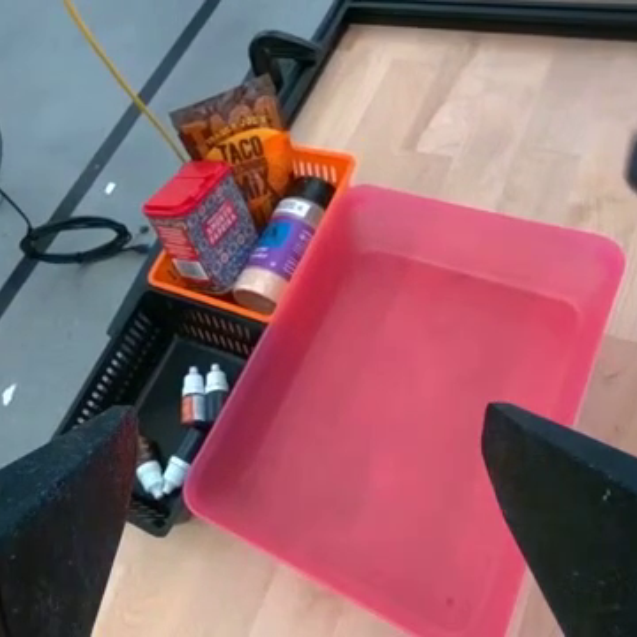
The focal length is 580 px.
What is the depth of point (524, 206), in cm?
43.9
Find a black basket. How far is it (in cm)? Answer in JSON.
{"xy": [179, 333], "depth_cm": 46.4}
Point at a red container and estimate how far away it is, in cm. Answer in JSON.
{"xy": [443, 315], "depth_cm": 41.7}
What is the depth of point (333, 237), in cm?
42.1
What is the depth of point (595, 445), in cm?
8.4
